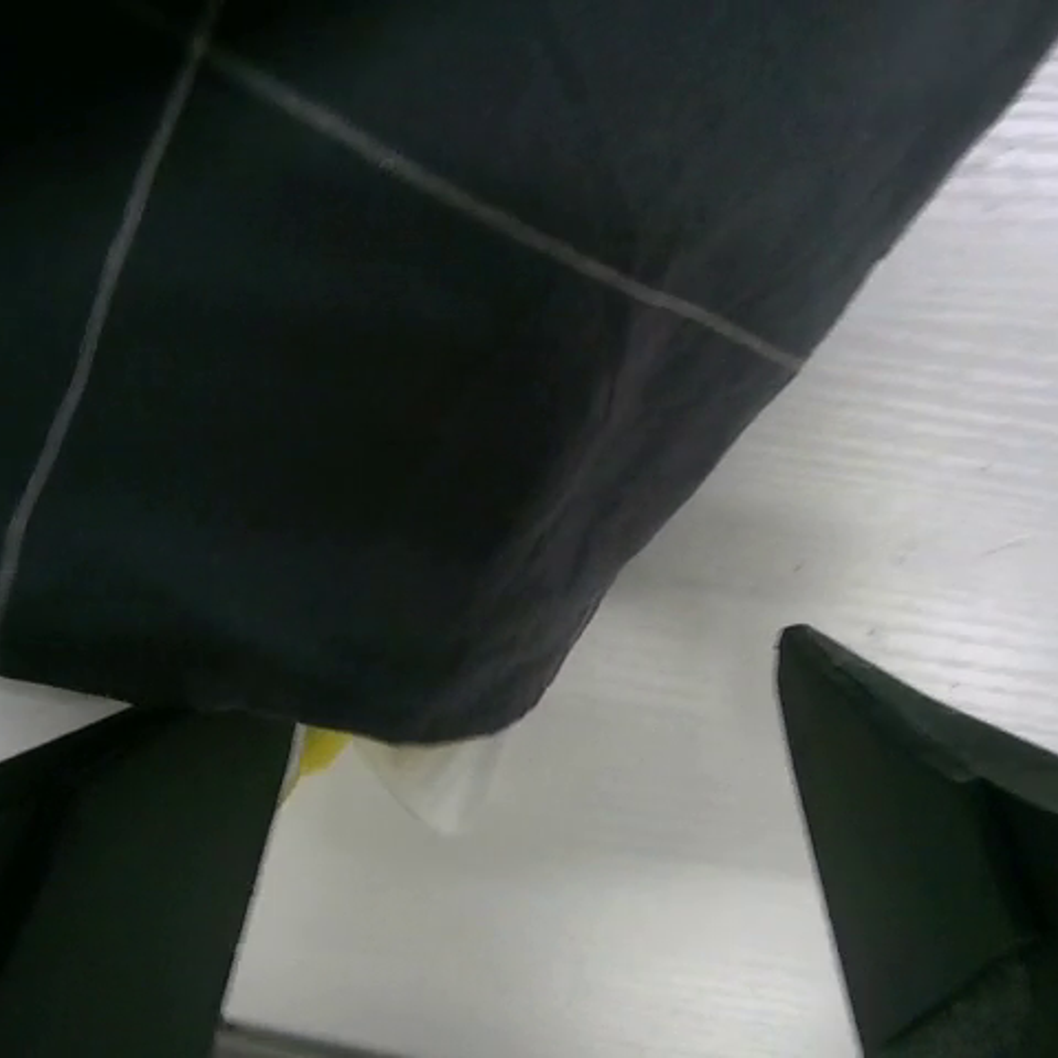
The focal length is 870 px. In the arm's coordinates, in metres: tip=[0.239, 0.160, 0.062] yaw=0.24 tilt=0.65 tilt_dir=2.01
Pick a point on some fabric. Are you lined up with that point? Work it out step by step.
Fabric: pixel (150, 369)
Where the gripper would land if lowered vertically: (565, 590)
Offset right in the image ≈ -0.040 m
Offset up in the image ≈ 0.050 m
Image right, in the arm's axes = (cos(yaw), sin(yaw)) = (cos(0.24), sin(0.24)) = (0.971, 0.238)
Image up, in the arm's axes = (-sin(yaw), cos(yaw)) = (-0.238, 0.971)
Move = offset right × image right + offset up × image up = -0.040 × (0.971, 0.238) + 0.050 × (-0.238, 0.971) = (-0.051, 0.039) m
Goal = tip + move = (0.239, 0.160) + (-0.051, 0.039) = (0.188, 0.199) m
Length of the move = √((-0.051)² + 0.039²) = 0.064 m
Lined up (within 0.02 m)? 0.064 ≥ 0.02, so no
